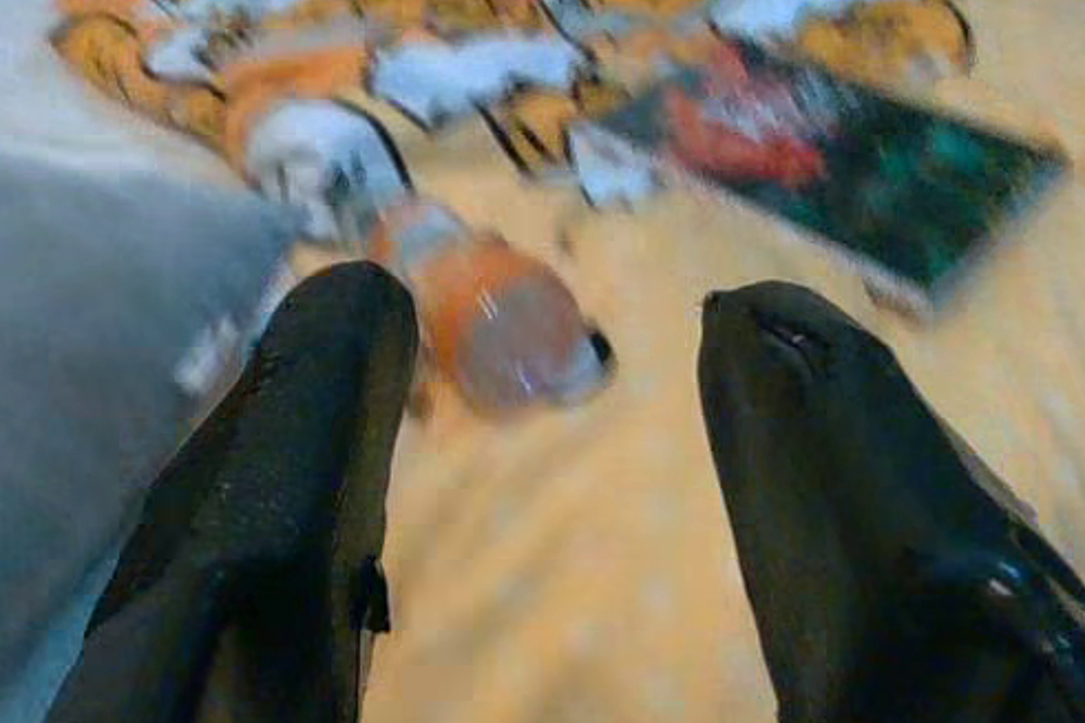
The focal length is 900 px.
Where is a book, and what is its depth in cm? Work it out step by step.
Position in the image: (907, 186)
Edge pixels: (628, 104), (997, 235)
Size in the image = √((997 - 628)² + (235 - 104)²) = 392 px
Physical size ≈ 20.0 cm
Depth = focal length · physical size / size in the image = 900 · 20.0 / 392 = 45.9 cm
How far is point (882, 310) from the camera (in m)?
0.396
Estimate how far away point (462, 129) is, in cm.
51.6
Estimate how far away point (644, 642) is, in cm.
28.4
